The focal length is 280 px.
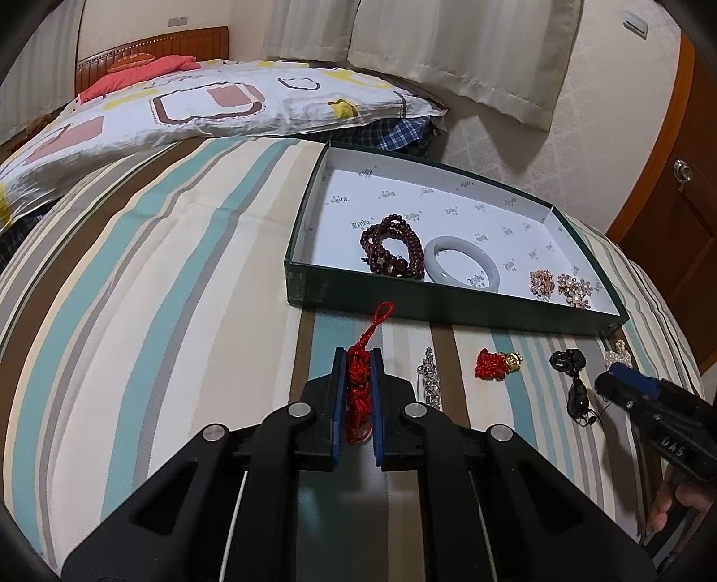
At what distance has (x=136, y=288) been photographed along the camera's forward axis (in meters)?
0.145

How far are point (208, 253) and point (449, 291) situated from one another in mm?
167

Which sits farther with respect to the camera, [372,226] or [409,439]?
[372,226]

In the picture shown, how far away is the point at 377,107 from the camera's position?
66.2 centimetres

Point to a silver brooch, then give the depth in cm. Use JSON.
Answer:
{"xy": [429, 381], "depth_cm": 14.8}

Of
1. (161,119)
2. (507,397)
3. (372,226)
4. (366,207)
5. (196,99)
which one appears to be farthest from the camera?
(196,99)

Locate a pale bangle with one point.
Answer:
(461, 264)

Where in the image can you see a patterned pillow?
(131, 62)

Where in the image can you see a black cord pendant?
[573,372]

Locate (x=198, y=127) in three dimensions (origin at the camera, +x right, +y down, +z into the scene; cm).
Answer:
(-29.6, -29.8, 38.2)

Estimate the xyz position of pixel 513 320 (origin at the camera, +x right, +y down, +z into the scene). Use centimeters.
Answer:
(11.1, 2.3, 17.6)

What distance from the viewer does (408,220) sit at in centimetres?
25.5

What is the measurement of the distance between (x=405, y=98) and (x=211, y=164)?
2.398 feet

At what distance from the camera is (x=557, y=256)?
0.287 m

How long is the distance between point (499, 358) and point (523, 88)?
83.3 centimetres

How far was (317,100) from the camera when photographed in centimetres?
57.8

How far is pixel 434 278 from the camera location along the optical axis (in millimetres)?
202

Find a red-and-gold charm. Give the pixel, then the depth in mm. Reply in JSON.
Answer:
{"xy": [495, 363], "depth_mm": 153}

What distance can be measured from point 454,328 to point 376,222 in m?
0.118

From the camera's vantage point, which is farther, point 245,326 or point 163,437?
point 245,326

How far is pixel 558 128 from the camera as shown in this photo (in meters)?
0.594

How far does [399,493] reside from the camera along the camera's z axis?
103 millimetres

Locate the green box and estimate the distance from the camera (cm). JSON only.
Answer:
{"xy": [448, 308], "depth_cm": 16.6}
